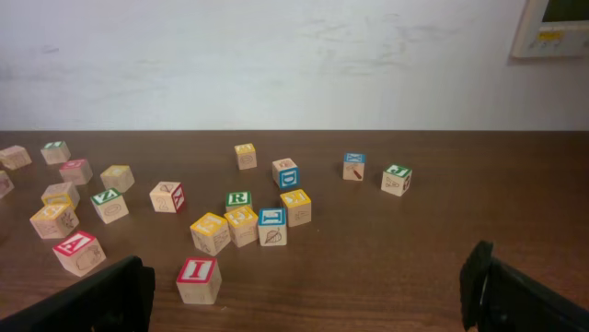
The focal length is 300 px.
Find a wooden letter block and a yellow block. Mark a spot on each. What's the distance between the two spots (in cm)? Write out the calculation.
Wooden letter block: pixel (53, 221), depth ≈ 35.3 cm
Yellow block: pixel (295, 198), depth ≈ 36.6 cm
Gap in the image plane ≈ 29.1 cm
Depth gap = 36.6 - 35.3 = 1.3 cm
Distance = √(gap in the image plane² + depth gap²) = √(29.1² + 1.3²) = 29.1 cm
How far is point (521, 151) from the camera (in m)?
0.51
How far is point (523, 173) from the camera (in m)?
0.45
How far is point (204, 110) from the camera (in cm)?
63.1
